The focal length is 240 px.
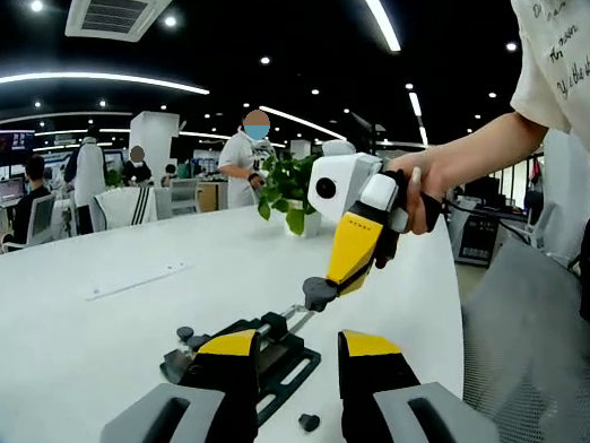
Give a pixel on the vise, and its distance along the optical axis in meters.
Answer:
(284, 365), 0.233 meters

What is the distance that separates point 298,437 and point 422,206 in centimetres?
25.0

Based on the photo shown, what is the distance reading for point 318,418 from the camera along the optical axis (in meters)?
0.161

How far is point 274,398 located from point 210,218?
1010 mm

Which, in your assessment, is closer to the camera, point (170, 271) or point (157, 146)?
point (170, 271)

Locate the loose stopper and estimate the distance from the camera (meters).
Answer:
(309, 423), 0.155 meters

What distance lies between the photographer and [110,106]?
3.314m

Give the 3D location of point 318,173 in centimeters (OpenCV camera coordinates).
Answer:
(2.4, -5.1, 25.0)

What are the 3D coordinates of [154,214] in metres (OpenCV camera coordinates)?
(-0.681, -0.042, 1.025)

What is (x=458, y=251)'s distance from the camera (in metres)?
2.544

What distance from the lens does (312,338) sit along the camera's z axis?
0.302 metres

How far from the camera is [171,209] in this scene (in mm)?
1170

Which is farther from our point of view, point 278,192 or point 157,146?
point 157,146

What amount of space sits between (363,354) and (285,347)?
0.642ft

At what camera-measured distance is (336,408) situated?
0.595 feet

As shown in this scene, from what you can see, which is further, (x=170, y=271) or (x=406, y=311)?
(x=170, y=271)

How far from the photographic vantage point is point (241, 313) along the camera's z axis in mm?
355

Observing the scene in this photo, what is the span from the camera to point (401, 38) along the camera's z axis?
6.785 ft

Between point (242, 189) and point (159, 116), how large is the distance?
3732 millimetres

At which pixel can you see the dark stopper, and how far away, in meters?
(319,293), 0.119 meters
